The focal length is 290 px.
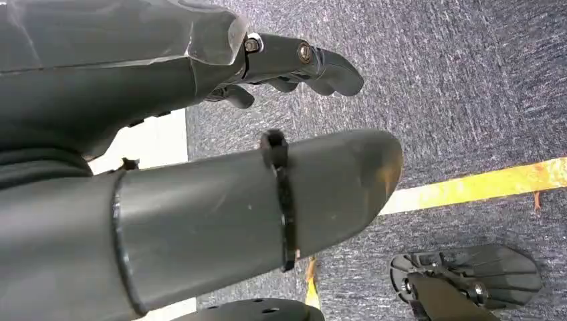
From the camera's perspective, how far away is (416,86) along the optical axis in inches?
21.83

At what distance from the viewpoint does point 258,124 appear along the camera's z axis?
0.849 m

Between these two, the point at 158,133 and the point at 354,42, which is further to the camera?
the point at 158,133

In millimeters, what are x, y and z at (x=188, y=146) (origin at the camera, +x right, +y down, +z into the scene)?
(-387, -59, 1105)

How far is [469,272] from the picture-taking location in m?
0.465

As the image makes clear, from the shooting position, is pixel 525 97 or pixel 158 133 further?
pixel 158 133

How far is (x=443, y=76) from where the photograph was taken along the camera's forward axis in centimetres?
52.4

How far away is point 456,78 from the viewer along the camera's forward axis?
51.0 cm

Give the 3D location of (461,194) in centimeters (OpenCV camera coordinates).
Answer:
(30.1, 5.6, 49.4)

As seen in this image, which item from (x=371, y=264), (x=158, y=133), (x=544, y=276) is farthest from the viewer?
(x=158, y=133)

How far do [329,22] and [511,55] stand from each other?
1.300 ft

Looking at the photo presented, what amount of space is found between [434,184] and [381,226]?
0.136m

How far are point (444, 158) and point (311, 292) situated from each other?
43.6 cm

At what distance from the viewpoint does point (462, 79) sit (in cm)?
50.4

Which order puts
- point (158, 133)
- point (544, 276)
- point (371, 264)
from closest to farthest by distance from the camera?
point (544, 276)
point (371, 264)
point (158, 133)

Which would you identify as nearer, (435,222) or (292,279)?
(435,222)

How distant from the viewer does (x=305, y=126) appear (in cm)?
73.4

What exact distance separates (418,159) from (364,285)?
286 mm

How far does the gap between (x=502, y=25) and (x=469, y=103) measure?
133 mm

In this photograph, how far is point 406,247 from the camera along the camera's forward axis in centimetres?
55.0

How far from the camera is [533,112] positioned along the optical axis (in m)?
0.436

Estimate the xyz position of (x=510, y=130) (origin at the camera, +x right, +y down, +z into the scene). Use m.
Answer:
(0.355, -0.050, 0.453)

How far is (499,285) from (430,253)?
106 mm
